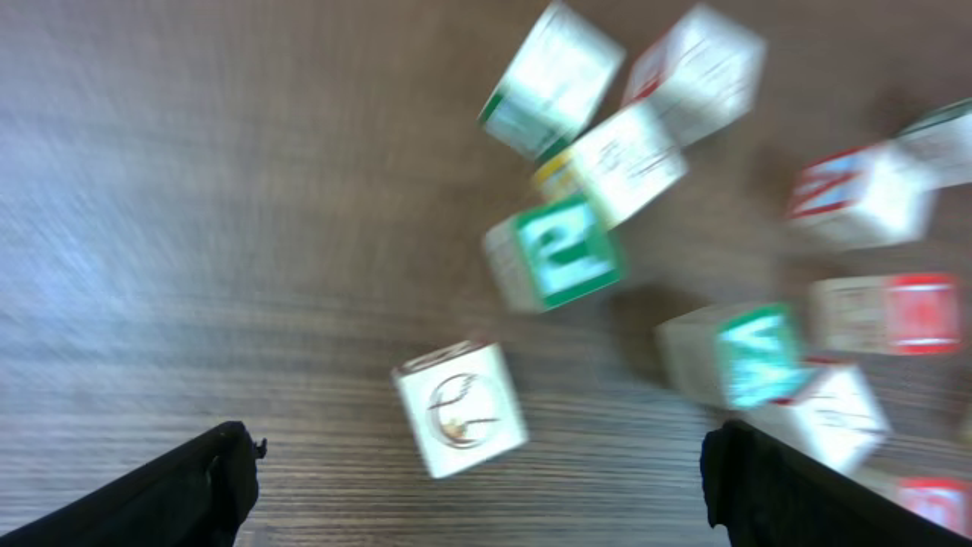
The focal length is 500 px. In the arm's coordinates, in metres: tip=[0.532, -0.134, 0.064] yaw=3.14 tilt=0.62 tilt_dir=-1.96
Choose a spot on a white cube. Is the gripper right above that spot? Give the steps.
White cube: at (453, 382)
Where the gripper would land: (443, 412)
Gap right in the picture ≈ 0.002 m
Gap up in the picture ≈ 0.008 m
Picture right, in the arm's axes = (cos(yaw), sin(yaw)) = (cos(3.14), sin(3.14)) = (-1.000, 0.002)
Picture up, in the arm's axes = (-sin(yaw), cos(yaw)) = (-0.002, -1.000)
Move = gap right * picture right + gap up * picture up = 0.002 * (-1.000, 0.002) + 0.008 * (-0.002, -1.000) = (-0.002, -0.008) m
Target = tip + move = (0.532, -0.134) + (-0.002, -0.008) = (0.530, -0.142) m
Distance to move = sqrt((-0.002)^2 + (-0.008)^2) = 0.008 m
Lined up (within 0.02 m)? 0.008 < 0.02, so yes
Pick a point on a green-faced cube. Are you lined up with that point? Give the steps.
Green-faced cube: at (552, 249)
Where the gripper would land: (443, 412)
Gap right in the picture ≈ 0.031 m
Gap up in the picture ≈ 0.047 m
Picture right, in the arm's axes = (cos(yaw), sin(yaw)) = (cos(3.14), sin(3.14)) = (-1.000, 0.002)
Picture up, in the arm's axes = (-sin(yaw), cos(yaw)) = (-0.002, -1.000)
Move = gap right * picture right + gap up * picture up = 0.031 * (-1.000, 0.002) + 0.047 * (-0.002, -1.000) = (-0.031, -0.047) m
Target = tip + move = (0.532, -0.134) + (-0.031, -0.047) = (0.501, -0.181) m
Distance to move = sqrt((-0.031)^2 + (-0.047)^2) = 0.056 m
Lined up (within 0.02 m)? 0.056 >= 0.02, so no
